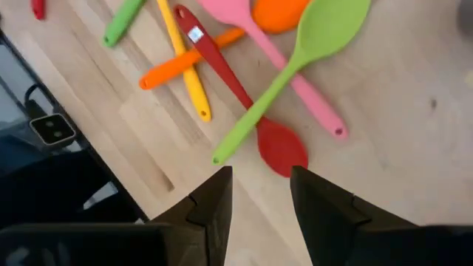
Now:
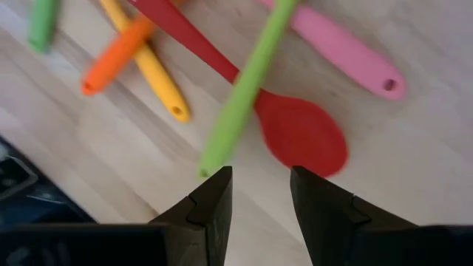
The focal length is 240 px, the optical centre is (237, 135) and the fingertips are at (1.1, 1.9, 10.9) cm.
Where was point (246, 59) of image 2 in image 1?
[258, 97]
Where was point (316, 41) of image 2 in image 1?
[302, 96]
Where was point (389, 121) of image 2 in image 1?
[335, 152]
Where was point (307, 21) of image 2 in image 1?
[299, 84]
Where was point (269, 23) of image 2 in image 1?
[277, 79]
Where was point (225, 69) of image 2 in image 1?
[244, 99]
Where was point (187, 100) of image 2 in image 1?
[211, 108]
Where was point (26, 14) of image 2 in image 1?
[106, 19]
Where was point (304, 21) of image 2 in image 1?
[298, 83]
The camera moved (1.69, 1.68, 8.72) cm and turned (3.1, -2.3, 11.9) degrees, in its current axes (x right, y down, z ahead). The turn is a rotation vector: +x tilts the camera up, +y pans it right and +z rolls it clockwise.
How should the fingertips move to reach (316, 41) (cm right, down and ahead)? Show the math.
In image 1: (302, 96)
Lens distortion: small
With the camera's turn undone = (302, 96) rotated by (-3.1, 2.3, -11.9) degrees = (304, 95)
Parallax in y = 95 − 41 = 54 px
Pixels from centre = 95 − 135 = -40 px
Depth = (focal length × move down − pixels from centre × move ahead) ÷ parallax = (240 × 1.68 − (-40) × 8.72) ÷ 54 = (403.2 − (-348.8)) ÷ 54 = 752 ÷ 54 = 13.9 cm
Right of the camera = (x − centre x) × depth ÷ focal length = (316 − 237) × 13.9 ÷ 240 = 4.6 cm
Down from the camera = (y − centre y) × depth ÷ focal length = (41 − 135) × 13.9 ÷ 240 = -5.4 cm
From the fingertips = (right, down, depth) − fingertips = (4.6, -5.4, 13.9) − (1.1, 1.9, 10.9) = (3.5, -7.3, 3.0) cm
Between the fingers? no
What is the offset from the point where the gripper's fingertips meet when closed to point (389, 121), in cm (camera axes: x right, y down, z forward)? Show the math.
In image 1: (335, 152)
Lens distortion: small
With the camera's turn undone = (335, 152) rotated by (-3.1, 2.3, -11.9) degrees = (349, 143)
Parallax in x = 349 − 389 = -40 px
Pixels from centre = 349 − 237 = 112 px
Depth = (focal length × move right − pixels from centre × move ahead) ÷ parallax = (240 × 1.69 − 112 × 8.72) ÷ (-40) = (405.6 − 976.64) ÷ (-40) = -571.04 ÷ (-40) = 14.3 cm
Right of the camera = (x − centre x) × depth ÷ focal length = (389 − 237) × 14.3 ÷ 240 = 9.1 cm
Down from the camera = (y − centre y) × depth ÷ focal length = (121 − 135) × 14.3 ÷ 240 = -0.8 cm
From the fingertips = (right, down, depth) − fingertips = (9.1, -0.8, 14.3) − (1.1, 1.9, 10.9) = (8.0, -2.7, 3.4) cm
Between the fingers? no
